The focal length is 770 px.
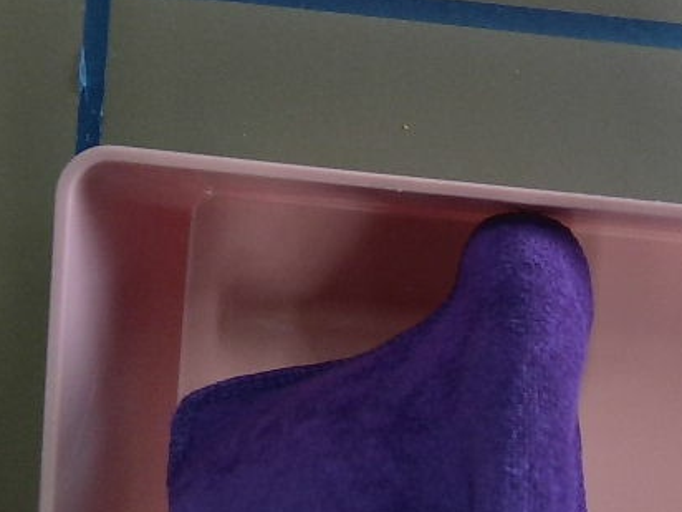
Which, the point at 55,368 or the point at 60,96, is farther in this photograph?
the point at 60,96

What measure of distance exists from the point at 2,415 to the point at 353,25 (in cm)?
21.8

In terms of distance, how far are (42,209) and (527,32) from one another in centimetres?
21.1

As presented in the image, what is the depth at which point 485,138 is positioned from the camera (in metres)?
0.312

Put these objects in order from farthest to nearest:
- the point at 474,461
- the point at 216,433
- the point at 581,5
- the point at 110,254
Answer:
the point at 581,5 → the point at 110,254 → the point at 216,433 → the point at 474,461

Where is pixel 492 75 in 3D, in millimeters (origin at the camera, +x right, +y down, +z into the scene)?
(62, -74, 310)

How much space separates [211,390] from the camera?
0.235 metres

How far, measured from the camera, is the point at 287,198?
0.309 metres

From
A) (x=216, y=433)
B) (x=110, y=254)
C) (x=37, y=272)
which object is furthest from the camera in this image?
(x=37, y=272)

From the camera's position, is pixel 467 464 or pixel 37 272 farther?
pixel 37 272

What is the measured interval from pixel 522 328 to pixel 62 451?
0.139 meters

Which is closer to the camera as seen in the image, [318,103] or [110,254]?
[110,254]

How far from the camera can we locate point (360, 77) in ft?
1.031

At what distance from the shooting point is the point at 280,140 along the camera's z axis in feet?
1.043

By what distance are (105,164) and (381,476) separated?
115mm

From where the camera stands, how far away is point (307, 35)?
12.40 inches

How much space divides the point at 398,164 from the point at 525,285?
0.470 feet

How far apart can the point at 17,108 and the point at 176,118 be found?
0.064m

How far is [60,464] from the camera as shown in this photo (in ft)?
0.744

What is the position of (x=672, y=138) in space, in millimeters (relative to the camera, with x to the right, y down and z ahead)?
(137, -49, 305)

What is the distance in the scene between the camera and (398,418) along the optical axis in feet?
0.590

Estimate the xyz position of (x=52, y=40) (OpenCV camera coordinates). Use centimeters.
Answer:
(-11.5, -8.6, 32.3)

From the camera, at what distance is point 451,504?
0.158 meters
